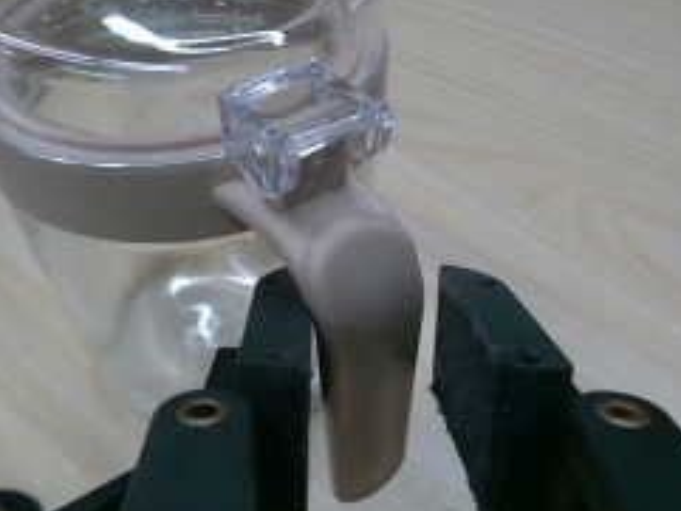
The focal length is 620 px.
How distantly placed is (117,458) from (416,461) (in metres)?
0.078

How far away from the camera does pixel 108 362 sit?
0.163m

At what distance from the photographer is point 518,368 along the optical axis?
0.074 metres

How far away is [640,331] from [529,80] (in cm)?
13.7

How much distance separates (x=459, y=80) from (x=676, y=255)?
0.121 meters

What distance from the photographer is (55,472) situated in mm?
152

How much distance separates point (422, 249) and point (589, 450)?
0.472 ft

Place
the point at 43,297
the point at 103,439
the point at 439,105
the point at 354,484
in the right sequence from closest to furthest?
the point at 354,484 → the point at 103,439 → the point at 43,297 → the point at 439,105

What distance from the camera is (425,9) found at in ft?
1.059

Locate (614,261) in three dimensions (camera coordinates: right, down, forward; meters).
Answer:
(0.091, 0.002, 0.206)

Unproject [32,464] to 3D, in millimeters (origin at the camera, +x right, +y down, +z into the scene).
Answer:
(-80, 54, 154)

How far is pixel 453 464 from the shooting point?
0.514 ft

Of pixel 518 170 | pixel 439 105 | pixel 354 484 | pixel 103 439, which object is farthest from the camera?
pixel 439 105

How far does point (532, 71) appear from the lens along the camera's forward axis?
0.284 m

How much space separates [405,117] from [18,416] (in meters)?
0.180

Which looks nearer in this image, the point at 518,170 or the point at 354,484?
the point at 354,484

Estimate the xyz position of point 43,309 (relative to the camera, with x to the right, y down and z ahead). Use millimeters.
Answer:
(-93, 17, 187)

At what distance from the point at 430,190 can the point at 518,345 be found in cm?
15.3

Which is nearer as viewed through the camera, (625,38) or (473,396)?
(473,396)

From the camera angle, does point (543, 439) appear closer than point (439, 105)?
Yes

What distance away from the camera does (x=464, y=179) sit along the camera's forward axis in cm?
23.2

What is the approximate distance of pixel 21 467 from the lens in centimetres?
15.3

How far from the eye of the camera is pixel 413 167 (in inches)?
9.30
